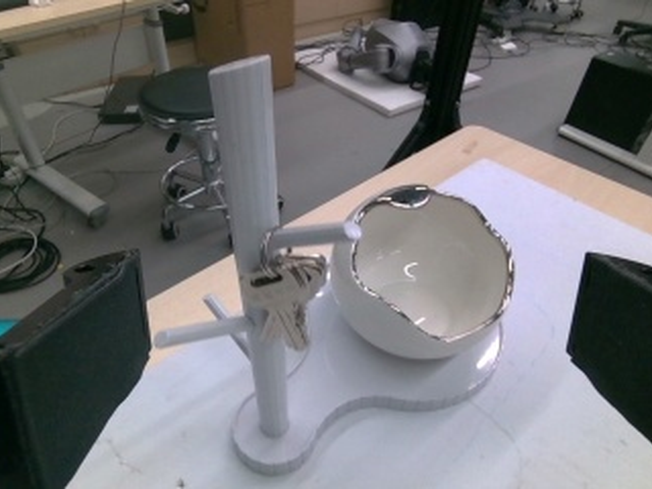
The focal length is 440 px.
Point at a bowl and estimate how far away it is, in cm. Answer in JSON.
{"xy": [422, 276], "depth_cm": 37.6}
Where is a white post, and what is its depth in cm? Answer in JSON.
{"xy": [239, 80], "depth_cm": 13.4}
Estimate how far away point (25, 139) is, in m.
1.48
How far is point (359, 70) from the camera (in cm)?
239.0
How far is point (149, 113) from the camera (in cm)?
112.1
